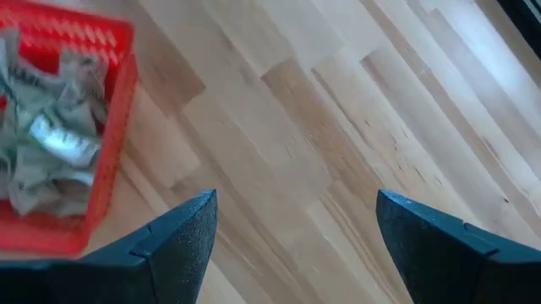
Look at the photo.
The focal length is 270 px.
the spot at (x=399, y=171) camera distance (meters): 0.27
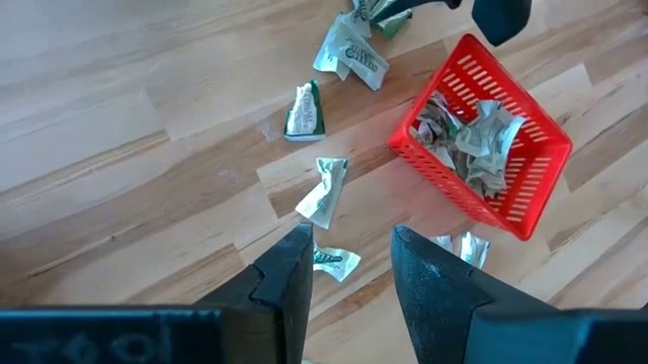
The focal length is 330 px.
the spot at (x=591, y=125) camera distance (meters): 0.40
